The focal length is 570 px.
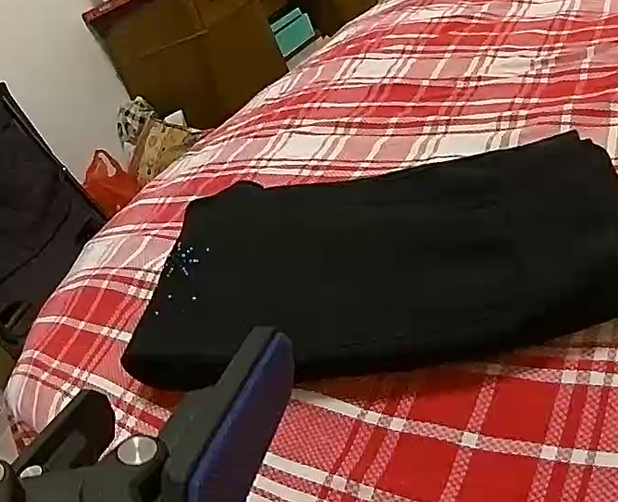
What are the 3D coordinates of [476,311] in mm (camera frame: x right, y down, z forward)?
(79, 30, 263)

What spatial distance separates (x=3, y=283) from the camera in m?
1.54

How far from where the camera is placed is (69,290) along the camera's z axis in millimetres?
495

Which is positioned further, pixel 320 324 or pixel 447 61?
pixel 447 61

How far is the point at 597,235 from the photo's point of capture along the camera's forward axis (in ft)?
0.82

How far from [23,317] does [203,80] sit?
977mm

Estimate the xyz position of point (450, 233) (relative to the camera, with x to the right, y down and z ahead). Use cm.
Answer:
(7.7, -0.9, 30.2)

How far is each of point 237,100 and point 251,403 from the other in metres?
1.88

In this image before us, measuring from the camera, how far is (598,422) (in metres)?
0.22

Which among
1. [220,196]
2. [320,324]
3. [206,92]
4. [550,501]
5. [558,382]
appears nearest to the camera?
[550,501]

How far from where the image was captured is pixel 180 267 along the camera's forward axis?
1.232 ft

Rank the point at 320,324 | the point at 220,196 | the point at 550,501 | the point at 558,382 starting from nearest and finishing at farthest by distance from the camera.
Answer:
the point at 550,501
the point at 558,382
the point at 320,324
the point at 220,196

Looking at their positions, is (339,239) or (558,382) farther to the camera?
(339,239)

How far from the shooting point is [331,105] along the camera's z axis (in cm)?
57.8

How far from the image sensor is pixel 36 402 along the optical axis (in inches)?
15.52

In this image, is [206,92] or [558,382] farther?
[206,92]

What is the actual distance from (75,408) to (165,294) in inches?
8.19

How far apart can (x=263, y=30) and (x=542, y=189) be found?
1.84 metres

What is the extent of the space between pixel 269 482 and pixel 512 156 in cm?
23.3

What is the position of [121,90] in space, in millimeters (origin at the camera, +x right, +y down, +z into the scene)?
(-776, -604, 2135)

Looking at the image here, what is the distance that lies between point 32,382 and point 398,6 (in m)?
0.73

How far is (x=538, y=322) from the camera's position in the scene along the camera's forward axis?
25.0 centimetres

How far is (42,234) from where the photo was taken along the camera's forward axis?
1.64 meters
